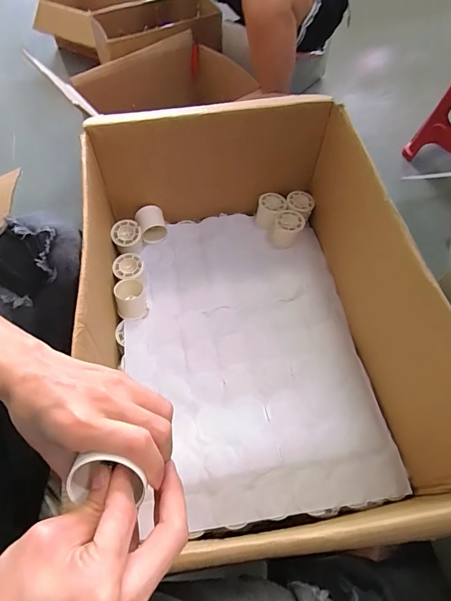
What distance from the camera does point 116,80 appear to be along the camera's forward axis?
1067mm

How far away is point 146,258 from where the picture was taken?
694mm

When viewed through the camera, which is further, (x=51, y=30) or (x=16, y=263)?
(x=51, y=30)

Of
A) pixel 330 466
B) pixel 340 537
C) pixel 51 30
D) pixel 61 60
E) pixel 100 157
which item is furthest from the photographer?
pixel 61 60

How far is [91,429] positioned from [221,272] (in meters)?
0.498

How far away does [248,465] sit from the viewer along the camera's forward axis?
0.540 metres

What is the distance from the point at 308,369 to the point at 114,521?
44.4 centimetres

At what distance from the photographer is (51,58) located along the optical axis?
1576 mm

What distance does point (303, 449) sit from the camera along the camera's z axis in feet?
1.815

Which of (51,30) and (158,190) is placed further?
(51,30)

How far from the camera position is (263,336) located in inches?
24.92

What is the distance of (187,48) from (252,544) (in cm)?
129.1

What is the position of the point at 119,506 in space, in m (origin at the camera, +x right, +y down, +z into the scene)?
(-0.062, 0.120, 0.215)

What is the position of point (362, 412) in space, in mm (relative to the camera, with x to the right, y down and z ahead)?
(209, 171, 577)

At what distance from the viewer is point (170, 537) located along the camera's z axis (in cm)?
21.8

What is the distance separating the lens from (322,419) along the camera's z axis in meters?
0.569

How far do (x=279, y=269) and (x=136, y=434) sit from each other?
51.8cm

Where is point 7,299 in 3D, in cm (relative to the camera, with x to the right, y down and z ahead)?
(-23.8, -0.1, 39.6)

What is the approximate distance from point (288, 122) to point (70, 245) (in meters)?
0.421

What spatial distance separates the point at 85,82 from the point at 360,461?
1172 mm

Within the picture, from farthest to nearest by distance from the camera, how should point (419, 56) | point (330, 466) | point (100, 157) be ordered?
1. point (419, 56)
2. point (100, 157)
3. point (330, 466)

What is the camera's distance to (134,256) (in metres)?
0.655
